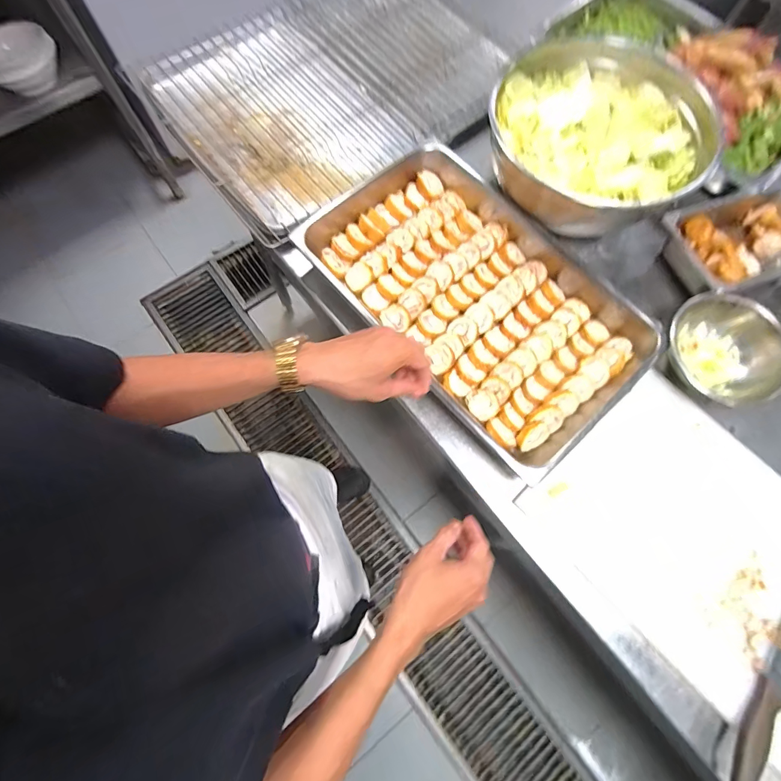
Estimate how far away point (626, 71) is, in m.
0.617
